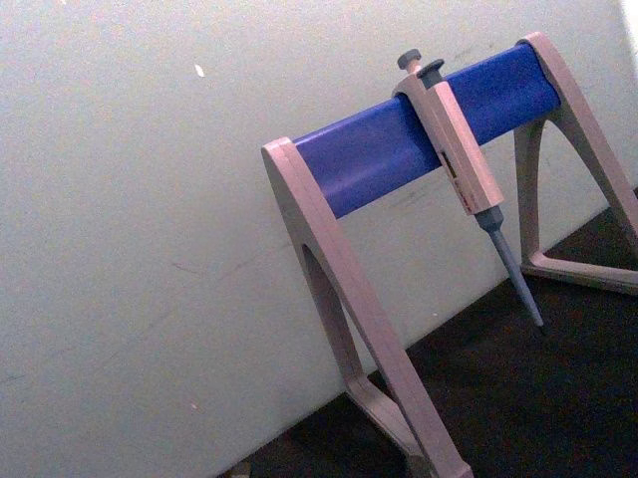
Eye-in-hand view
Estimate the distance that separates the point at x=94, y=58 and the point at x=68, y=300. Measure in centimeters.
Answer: 22.9 cm
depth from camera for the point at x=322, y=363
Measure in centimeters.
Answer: 43.0 cm
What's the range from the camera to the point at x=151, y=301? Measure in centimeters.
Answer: 38.7 cm
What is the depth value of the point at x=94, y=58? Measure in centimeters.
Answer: 36.4 cm
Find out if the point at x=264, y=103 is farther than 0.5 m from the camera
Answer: No
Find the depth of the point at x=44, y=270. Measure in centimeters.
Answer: 36.2 cm
